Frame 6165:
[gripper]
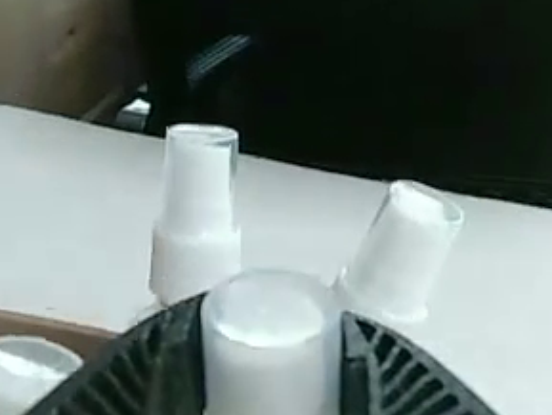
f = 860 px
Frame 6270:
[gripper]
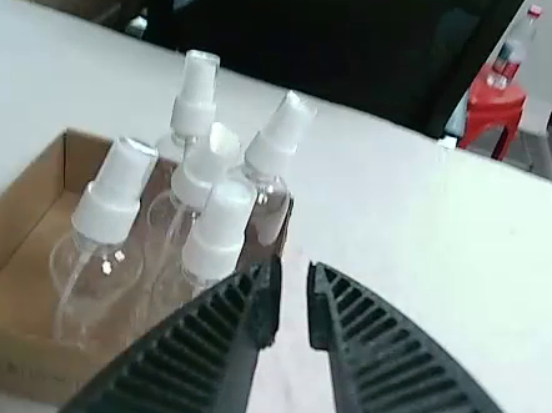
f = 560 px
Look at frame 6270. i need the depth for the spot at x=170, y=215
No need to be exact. I'd say 29 centimeters.
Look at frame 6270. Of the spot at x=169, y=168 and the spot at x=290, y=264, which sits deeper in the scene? The spot at x=290, y=264 is the farther one.
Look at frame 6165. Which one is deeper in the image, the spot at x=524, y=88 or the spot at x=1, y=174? The farther one is the spot at x=524, y=88.
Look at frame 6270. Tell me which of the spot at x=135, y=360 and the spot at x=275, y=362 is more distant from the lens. Looks like the spot at x=275, y=362.
